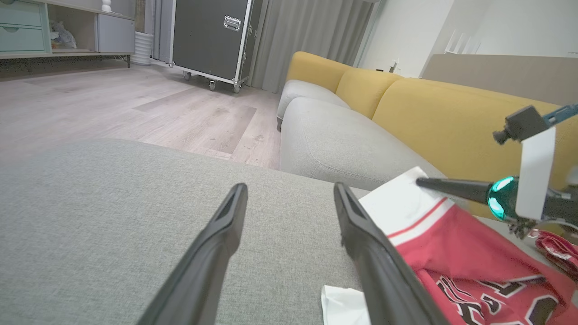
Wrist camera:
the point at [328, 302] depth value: 0.185 m
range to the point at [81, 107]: 1.199 m
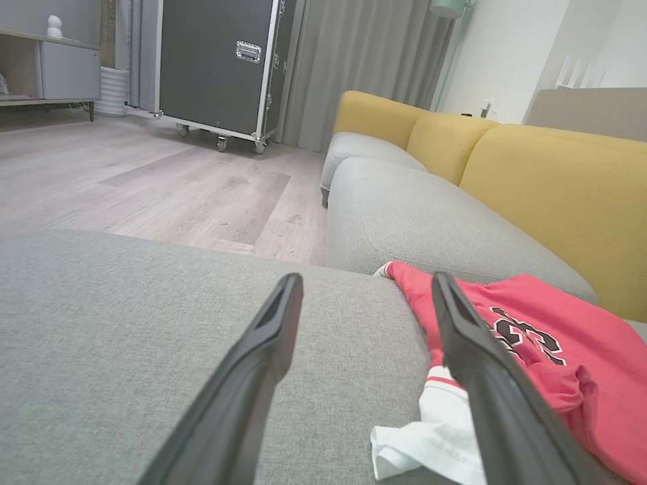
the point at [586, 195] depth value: 0.786 m
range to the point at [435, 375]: 0.212 m
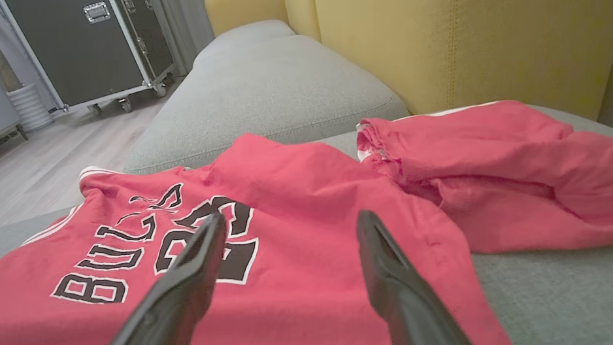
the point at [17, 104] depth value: 2.501 m
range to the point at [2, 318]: 0.178 m
